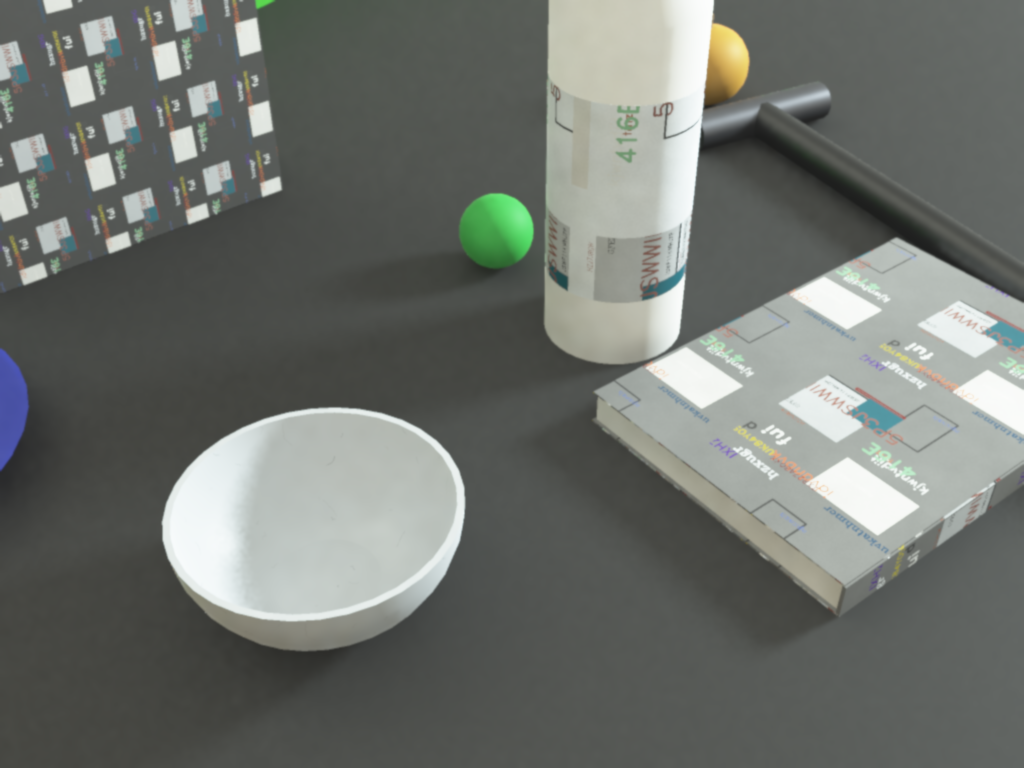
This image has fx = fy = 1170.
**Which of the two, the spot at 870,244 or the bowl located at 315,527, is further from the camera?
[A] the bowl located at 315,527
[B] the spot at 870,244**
B

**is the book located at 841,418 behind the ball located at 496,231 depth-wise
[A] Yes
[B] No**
B

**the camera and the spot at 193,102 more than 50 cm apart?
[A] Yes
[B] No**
A

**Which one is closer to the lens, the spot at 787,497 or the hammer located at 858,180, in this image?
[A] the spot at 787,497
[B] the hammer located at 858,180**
A

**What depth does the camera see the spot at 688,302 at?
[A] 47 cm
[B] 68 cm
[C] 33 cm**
B

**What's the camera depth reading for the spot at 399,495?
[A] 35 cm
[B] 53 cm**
B

